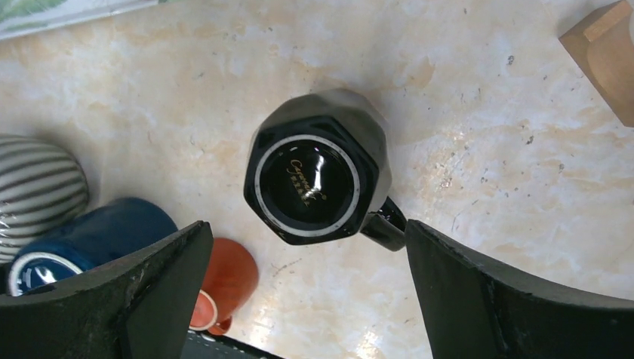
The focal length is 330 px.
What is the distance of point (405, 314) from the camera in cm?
27.7

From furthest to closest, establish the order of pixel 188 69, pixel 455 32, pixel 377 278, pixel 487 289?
pixel 377 278
pixel 188 69
pixel 455 32
pixel 487 289

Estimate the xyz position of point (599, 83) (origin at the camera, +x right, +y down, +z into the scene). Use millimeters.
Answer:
(179, -61, 205)

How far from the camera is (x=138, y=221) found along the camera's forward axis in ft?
0.864

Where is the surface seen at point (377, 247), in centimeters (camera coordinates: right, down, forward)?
(4.9, 5.6, 26.6)

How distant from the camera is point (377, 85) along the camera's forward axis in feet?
0.766

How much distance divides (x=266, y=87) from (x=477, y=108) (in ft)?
0.500

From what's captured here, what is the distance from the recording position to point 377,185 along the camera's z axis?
14.5 centimetres

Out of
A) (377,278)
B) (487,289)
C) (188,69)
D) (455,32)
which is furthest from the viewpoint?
(377,278)

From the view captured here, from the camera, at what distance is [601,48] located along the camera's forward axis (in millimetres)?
192

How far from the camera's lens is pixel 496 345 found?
0.248 ft

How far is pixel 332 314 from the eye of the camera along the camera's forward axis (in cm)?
28.9

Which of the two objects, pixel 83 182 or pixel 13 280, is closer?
pixel 13 280

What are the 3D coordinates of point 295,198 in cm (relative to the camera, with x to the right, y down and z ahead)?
(-1.0, 0.9, 14.6)

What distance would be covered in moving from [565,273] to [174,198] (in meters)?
0.322

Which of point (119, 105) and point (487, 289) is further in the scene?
point (119, 105)

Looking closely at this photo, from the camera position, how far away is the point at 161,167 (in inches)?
10.93

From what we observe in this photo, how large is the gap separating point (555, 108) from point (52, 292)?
27.5 centimetres

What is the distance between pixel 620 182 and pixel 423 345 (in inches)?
7.65

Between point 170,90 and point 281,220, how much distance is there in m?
0.173

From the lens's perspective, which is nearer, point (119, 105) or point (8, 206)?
point (8, 206)

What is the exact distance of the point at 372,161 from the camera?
0.460ft

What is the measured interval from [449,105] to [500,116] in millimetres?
36
